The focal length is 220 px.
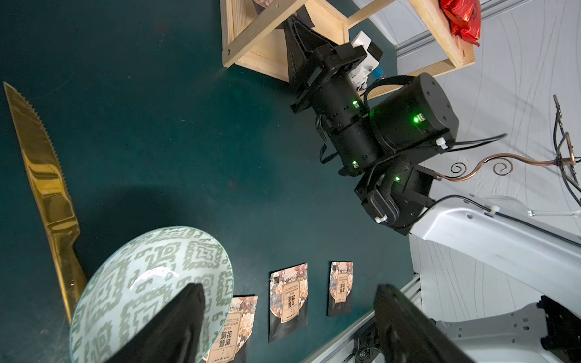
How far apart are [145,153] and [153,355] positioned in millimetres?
208

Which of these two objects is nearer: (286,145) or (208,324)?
(208,324)

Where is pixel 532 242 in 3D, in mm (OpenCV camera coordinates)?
(233, 55, 216)

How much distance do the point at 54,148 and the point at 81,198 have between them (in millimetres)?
43

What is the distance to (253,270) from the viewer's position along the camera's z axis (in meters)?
0.310

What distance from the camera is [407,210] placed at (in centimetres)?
24.7

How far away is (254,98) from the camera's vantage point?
324mm

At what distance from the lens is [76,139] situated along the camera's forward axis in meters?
0.192

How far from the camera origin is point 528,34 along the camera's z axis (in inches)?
21.94

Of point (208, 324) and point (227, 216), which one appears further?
point (227, 216)

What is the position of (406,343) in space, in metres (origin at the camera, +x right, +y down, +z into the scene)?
(0.039, 0.051, 0.077)

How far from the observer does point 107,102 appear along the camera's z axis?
208mm

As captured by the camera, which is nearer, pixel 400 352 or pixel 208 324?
pixel 400 352

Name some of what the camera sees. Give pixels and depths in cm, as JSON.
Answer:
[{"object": "gold serrated knife", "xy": [42, 172], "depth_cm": 17.6}]

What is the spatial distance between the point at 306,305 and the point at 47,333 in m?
0.302

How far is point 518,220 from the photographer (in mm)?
229

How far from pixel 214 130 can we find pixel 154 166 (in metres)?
0.080

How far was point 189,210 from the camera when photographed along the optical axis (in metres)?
0.255
